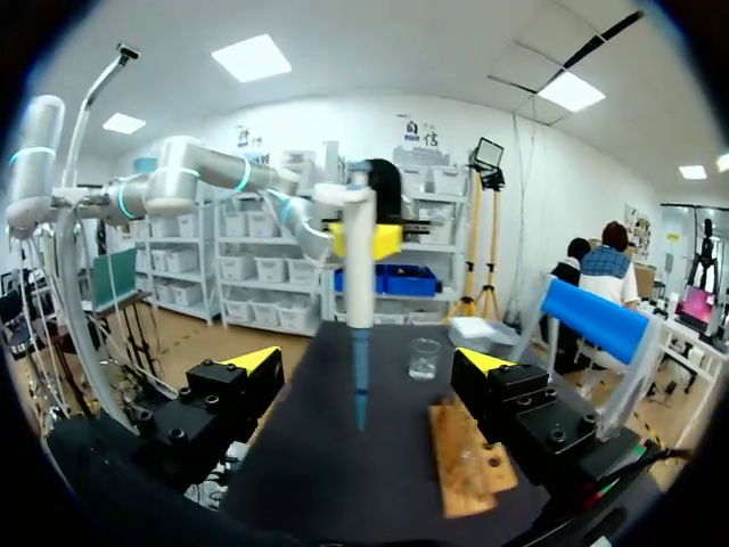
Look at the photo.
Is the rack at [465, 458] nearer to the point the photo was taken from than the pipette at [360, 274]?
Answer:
No
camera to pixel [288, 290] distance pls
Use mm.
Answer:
2100 mm or so.
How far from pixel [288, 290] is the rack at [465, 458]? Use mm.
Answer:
Best guess: 2045 mm.
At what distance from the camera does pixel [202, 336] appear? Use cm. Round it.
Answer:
193 cm, roughly.
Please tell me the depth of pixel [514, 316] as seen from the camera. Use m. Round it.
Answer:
Maybe 2.46 m.
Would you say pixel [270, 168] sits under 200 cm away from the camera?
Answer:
Yes
